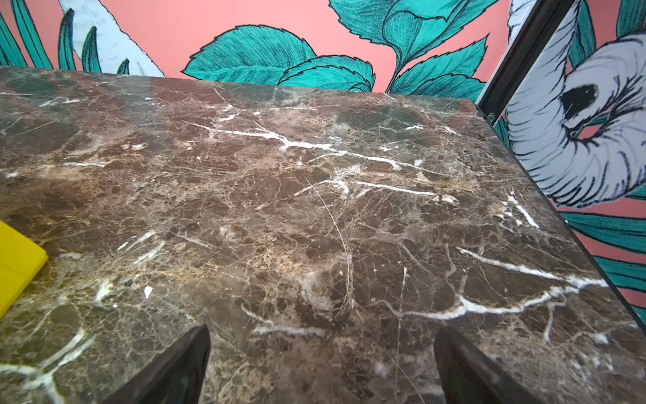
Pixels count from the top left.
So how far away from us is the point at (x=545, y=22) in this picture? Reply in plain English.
I'd estimate 296 mm.
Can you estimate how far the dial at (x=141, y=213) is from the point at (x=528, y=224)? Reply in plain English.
There isn't a dial in this view.
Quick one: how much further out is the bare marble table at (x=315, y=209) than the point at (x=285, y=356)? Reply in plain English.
The gap is 70 mm.
